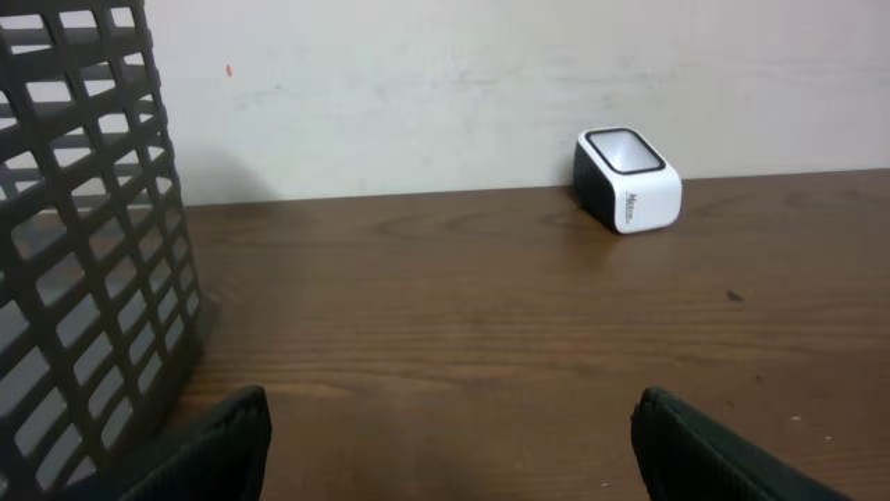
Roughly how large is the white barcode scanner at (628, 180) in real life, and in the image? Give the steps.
Actual span ≈ 12.4 cm
Opposite edges: (573, 180), (680, 180)
Apparent span = 680 − 573 = 107 px
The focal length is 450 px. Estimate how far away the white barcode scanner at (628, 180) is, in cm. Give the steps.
Distance = focal length × actual span ÷ apparent span = 450 × 12.4 ÷ 107 = 52.1 cm
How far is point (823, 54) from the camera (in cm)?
57.3
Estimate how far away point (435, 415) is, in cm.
30.3
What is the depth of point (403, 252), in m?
0.489
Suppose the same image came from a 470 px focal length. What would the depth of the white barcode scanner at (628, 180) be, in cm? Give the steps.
Distance = focal length × actual span ÷ apparent span = 470 × 12.4 ÷ 107 = 54.5 cm
